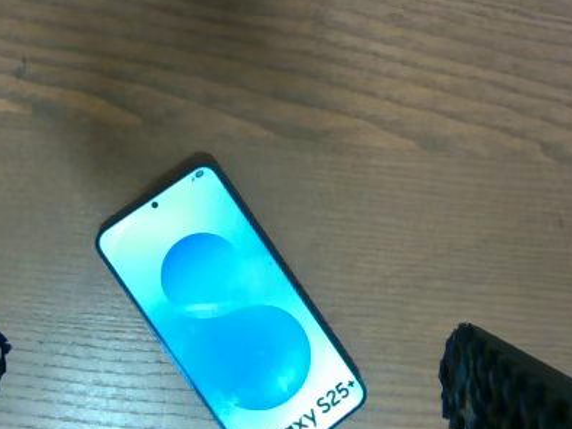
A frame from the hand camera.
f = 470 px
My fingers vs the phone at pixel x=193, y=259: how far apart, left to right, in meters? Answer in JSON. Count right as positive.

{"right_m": -0.014}

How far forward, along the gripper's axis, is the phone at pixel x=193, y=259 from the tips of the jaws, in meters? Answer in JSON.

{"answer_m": 0.133}

